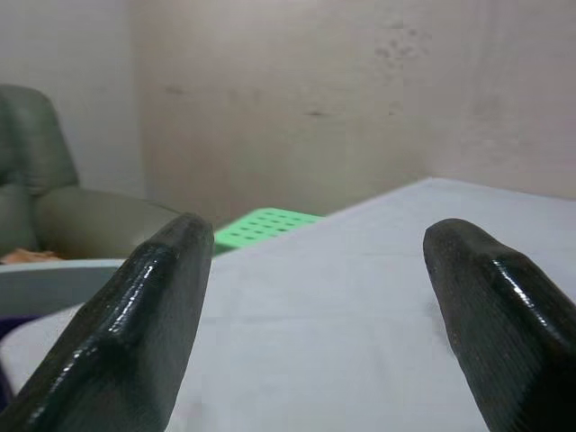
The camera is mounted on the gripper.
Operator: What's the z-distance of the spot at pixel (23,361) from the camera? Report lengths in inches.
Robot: 9.2 inches
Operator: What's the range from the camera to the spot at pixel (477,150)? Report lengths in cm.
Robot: 79.6 centimeters
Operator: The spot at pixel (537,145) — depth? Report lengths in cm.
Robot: 78.5 centimeters
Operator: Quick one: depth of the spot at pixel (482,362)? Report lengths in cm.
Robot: 7.2 centimeters
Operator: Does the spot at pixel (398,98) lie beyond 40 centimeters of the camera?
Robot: yep
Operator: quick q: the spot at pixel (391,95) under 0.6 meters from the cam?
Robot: nope
